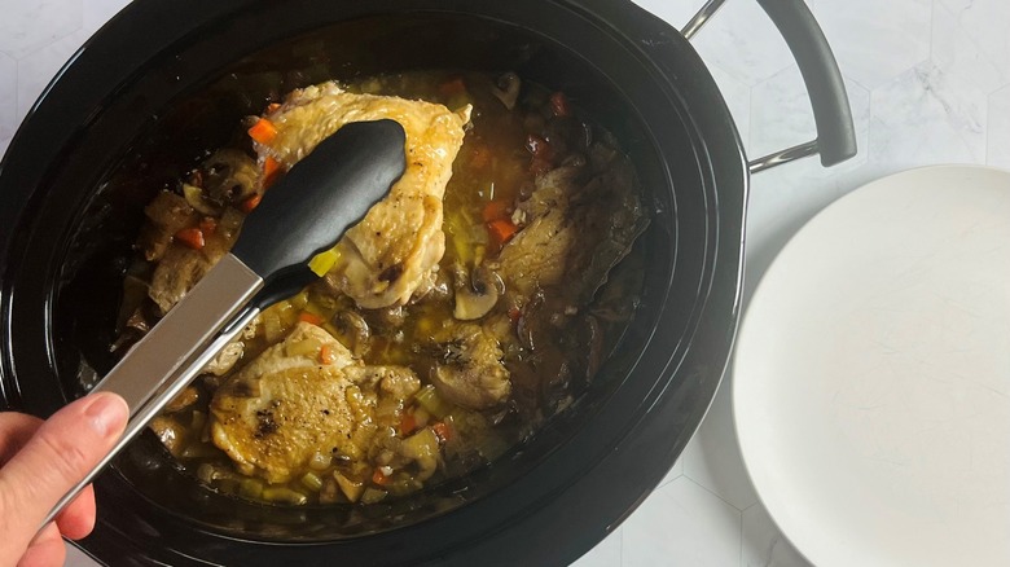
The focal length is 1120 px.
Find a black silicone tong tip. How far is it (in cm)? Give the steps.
Location: (319, 203)
Edges: (251, 302), (395, 122)
Apparent size = sqrt((395 - 251)^2 + (302 - 122)^2) = 231 px
Physical size ≈ 9.6 cm
Distance = focal length * physical size / apparent size = 1120 * 9.6 / 231 = 46.5 cm
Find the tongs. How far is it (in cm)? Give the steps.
Location: (257, 268)
Edges: (43, 524), (392, 121)
Apparent size = sqrt((392 - 43)^2 + (524 - 121)^2) = 533 px
Physical size ≈ 21.3 cm
Distance = focal length * physical size / apparent size = 1120 * 21.3 / 533 = 44.8 cm
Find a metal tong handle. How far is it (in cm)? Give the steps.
Location: (176, 352)
Edges: (42, 526), (246, 267)
Apparent size = sqrt((246 - 42)^2 + (526 - 267)^2) = 330 px
Physical size ≈ 12.3 cm
Distance = focal length * physical size / apparent size = 1120 * 12.3 / 330 = 41.7 cm
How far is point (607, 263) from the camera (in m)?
0.526
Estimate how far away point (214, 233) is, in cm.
53.4
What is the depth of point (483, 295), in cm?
53.7
